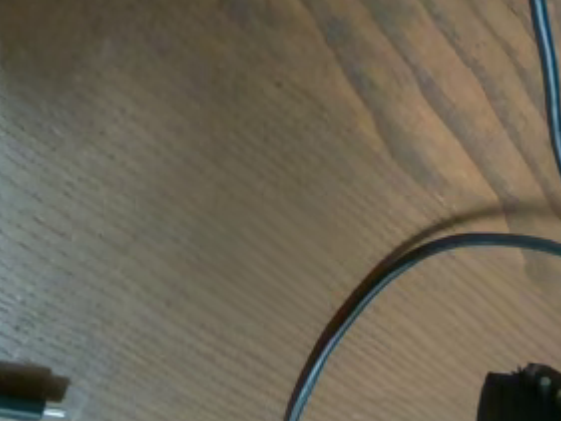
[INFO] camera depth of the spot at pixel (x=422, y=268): 0.243 m.
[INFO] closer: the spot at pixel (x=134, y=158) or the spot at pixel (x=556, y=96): The spot at pixel (x=134, y=158).
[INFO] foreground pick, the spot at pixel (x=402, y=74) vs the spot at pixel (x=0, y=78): The spot at pixel (x=0, y=78).
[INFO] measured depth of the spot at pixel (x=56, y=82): 0.167 m.
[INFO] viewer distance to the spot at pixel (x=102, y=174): 0.183 m.
